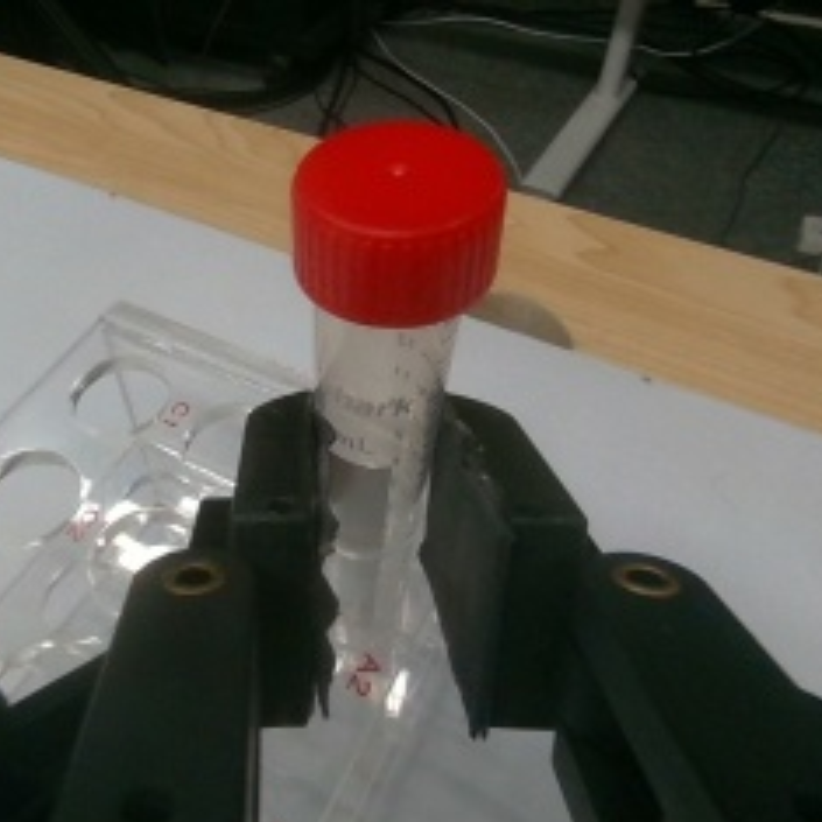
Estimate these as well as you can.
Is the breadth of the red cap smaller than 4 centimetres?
Yes.
